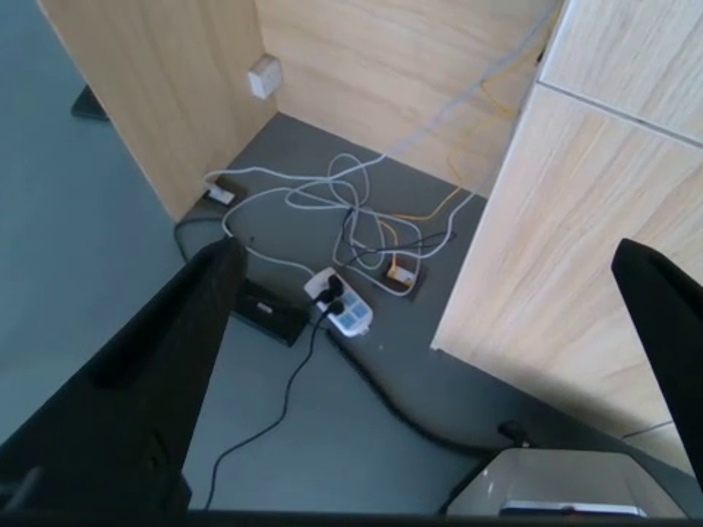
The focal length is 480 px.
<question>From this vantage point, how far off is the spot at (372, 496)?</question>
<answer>89.9 cm</answer>
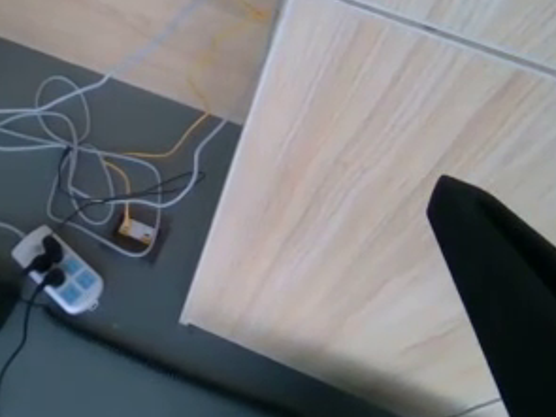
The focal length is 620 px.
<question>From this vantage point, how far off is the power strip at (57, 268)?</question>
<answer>98.0 cm</answer>
